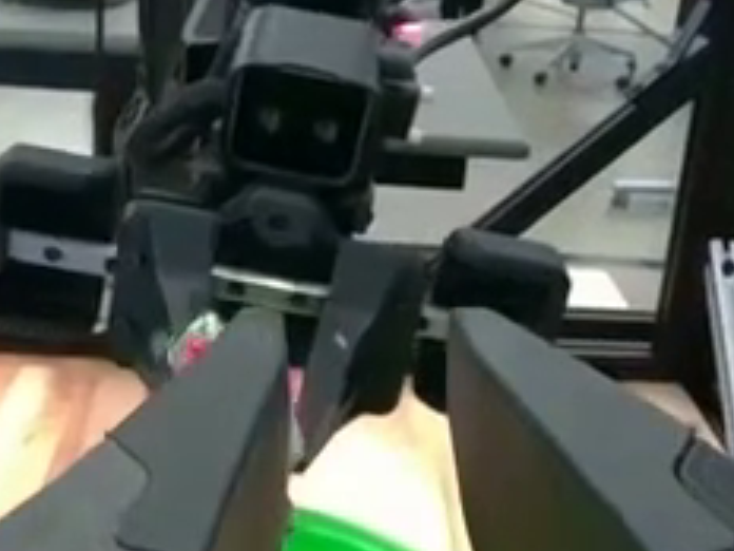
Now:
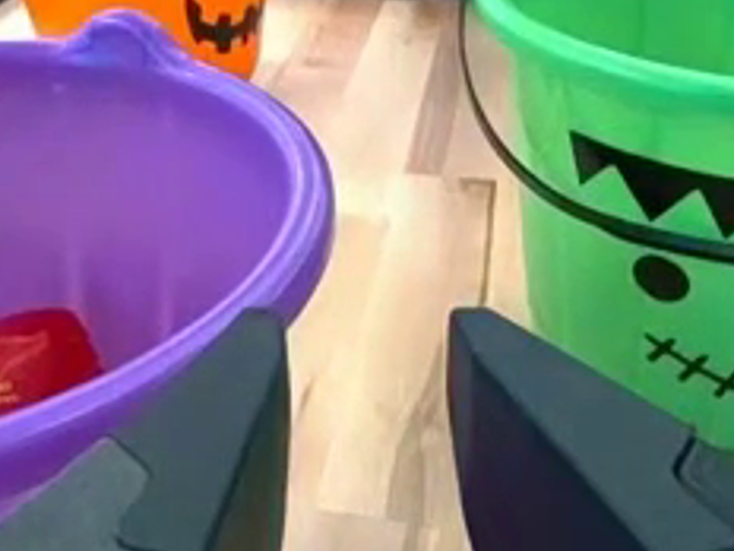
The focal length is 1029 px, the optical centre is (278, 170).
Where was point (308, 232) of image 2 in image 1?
out of view
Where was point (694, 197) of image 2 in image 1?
out of view
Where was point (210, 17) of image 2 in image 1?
out of view
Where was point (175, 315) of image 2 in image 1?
out of view
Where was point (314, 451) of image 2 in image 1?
out of view
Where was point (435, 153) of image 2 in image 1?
out of view
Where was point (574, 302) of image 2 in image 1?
out of view
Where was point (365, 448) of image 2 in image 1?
out of view
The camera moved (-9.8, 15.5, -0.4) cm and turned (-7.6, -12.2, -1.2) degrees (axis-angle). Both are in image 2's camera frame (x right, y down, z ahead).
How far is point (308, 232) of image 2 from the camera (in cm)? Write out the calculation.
Same point in image 1: out of view, so can't triangulate
Depth ≈ 18.1 cm
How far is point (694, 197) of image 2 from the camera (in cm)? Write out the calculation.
Same point in image 1: out of view, so can't triangulate
Depth ≈ 27.0 cm
